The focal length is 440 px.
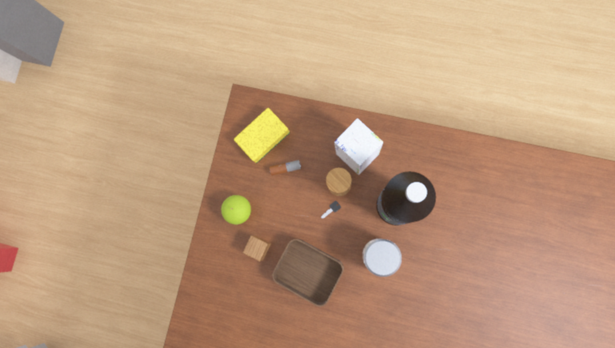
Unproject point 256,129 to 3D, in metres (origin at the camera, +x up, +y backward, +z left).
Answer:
(0.102, -0.995, 0.117)

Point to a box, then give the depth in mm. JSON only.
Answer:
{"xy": [357, 146], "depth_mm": 867}

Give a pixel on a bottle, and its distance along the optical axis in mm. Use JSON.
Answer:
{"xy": [406, 199], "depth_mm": 693}

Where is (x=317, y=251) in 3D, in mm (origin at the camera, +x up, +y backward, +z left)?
(-174, -975, -24)

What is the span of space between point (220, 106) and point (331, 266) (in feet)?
3.415

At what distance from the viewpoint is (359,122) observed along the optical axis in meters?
0.874

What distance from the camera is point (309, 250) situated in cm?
97.7

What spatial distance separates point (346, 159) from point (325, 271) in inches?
10.02

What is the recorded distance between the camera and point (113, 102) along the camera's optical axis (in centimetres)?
184.0

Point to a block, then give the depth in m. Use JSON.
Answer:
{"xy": [257, 248], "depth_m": 0.951}

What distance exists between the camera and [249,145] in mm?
991

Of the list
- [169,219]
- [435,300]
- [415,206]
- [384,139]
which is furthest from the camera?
[169,219]

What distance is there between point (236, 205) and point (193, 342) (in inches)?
12.93

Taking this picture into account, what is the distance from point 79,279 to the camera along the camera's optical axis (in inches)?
68.75

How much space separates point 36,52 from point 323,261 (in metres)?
1.574

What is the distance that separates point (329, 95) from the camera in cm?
175.2

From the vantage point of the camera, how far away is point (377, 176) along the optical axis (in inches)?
38.94

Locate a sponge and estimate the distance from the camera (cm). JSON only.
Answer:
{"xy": [261, 135], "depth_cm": 99.2}

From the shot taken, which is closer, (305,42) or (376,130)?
(376,130)

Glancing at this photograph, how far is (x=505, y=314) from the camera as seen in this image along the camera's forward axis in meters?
0.921

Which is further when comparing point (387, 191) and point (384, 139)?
point (384, 139)
